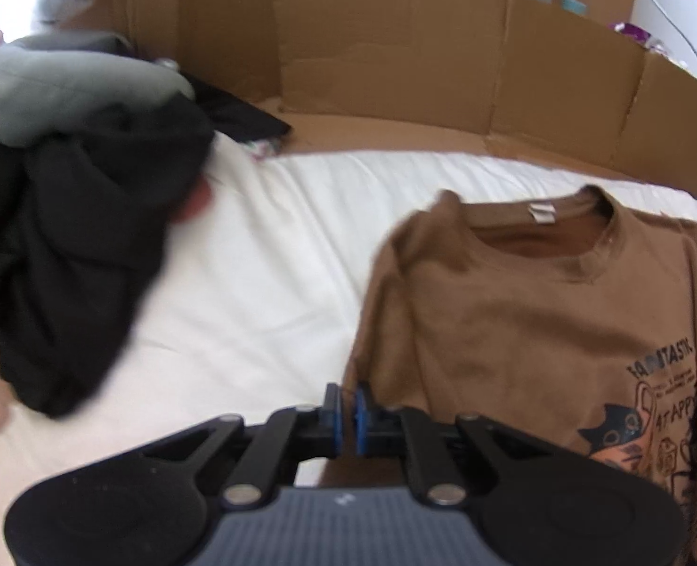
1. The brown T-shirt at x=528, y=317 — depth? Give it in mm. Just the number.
220
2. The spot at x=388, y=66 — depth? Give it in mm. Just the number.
401
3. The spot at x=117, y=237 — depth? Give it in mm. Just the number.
190
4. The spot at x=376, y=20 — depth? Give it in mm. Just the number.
351
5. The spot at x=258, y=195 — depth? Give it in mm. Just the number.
280
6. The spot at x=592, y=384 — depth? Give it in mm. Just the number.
186
